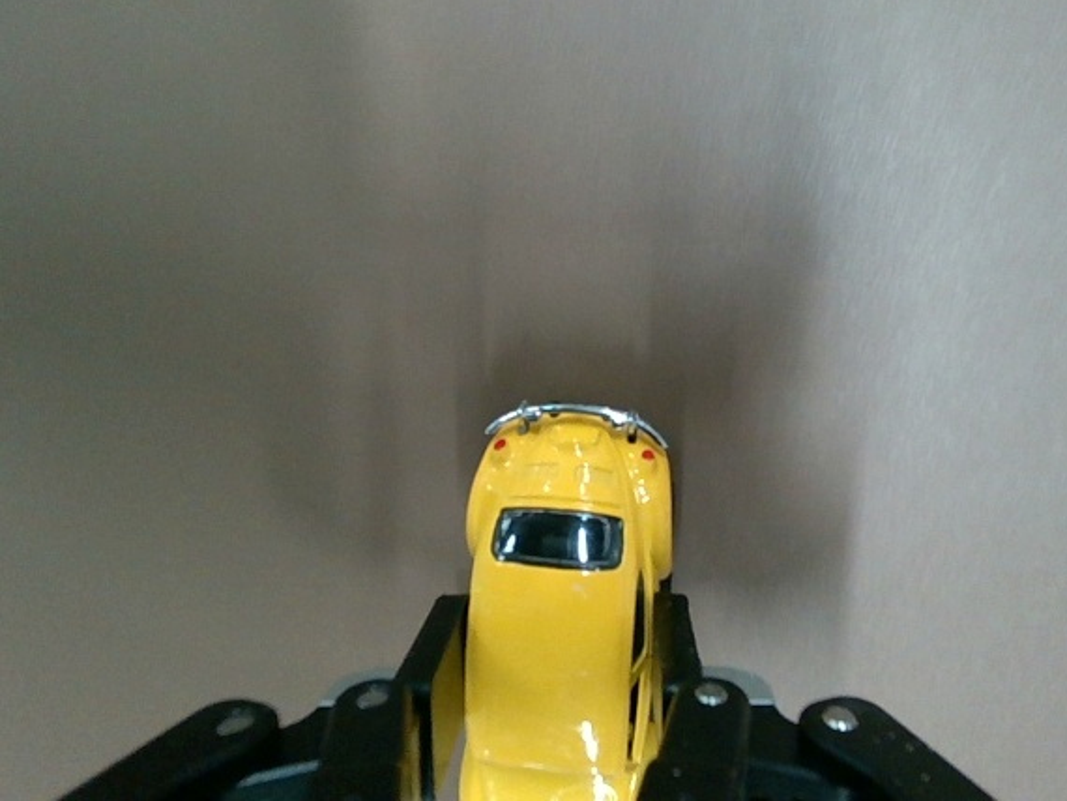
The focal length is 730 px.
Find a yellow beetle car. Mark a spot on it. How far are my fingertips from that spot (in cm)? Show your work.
Where the fingertips would meet: pixel (559, 634), depth ≈ 16.4 cm
Yellow beetle car: pixel (568, 515), depth ≈ 14.4 cm
Ahead = object depth - fingertip depth = 14.4 - 16.4 = -2.0 cm
Right of the fingertips ≈ 0.3 cm
Down from the fingertips ≈ -3.1 cm
Straight-line distance = √(ahead² + right² + down²) = √((-2.0)² + 0.3² + (-3.1)²) = 3.7 cm
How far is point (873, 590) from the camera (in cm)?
16.5
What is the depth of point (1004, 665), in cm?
16.2
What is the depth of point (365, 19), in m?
0.163
